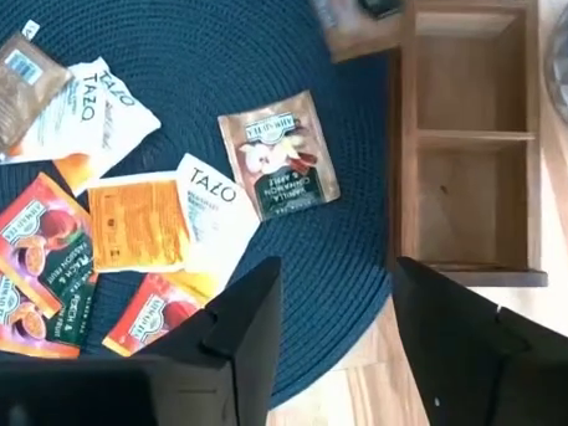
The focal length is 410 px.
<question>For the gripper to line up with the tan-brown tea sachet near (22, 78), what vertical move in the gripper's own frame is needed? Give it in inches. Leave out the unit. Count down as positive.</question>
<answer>-1.5</answer>
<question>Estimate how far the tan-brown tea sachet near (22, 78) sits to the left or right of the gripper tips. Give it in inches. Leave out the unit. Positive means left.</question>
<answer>+8.2</answer>
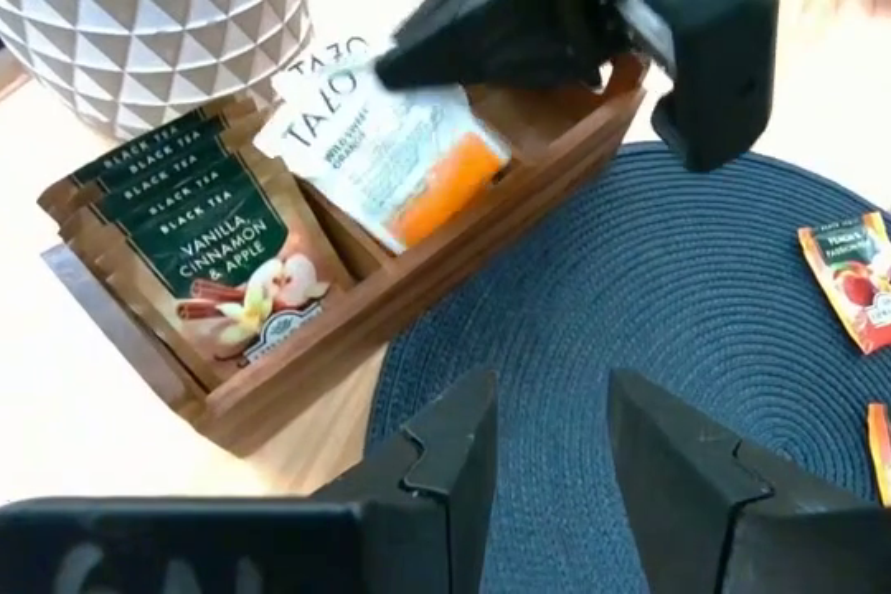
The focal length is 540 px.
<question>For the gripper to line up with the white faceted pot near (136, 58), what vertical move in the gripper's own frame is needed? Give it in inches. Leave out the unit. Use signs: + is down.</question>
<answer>-2.9</answer>
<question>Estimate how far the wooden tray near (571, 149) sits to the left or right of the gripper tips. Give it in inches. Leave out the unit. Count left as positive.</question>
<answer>-0.6</answer>
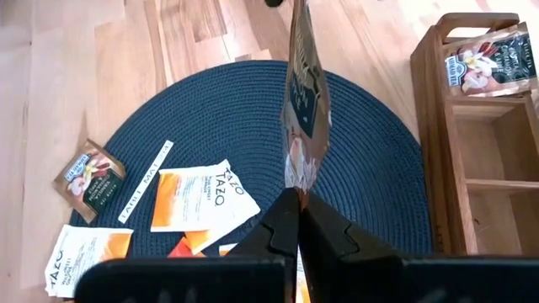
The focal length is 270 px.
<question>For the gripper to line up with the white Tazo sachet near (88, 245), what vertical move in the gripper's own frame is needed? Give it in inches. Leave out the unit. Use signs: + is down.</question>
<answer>+4.9</answer>
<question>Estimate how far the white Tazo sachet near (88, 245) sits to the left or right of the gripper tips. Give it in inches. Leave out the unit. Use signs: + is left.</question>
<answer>+7.7</answer>
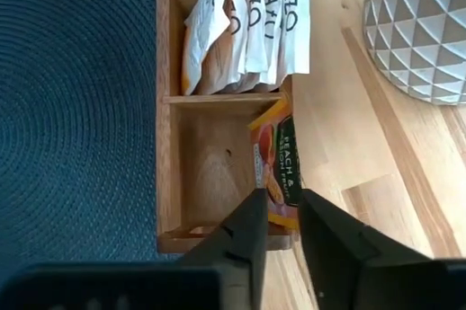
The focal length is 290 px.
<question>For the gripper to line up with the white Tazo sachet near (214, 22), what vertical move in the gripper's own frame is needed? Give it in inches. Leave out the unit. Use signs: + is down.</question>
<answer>-2.6</answer>
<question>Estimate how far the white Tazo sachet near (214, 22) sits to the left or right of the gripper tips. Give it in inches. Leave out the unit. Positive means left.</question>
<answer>+1.3</answer>
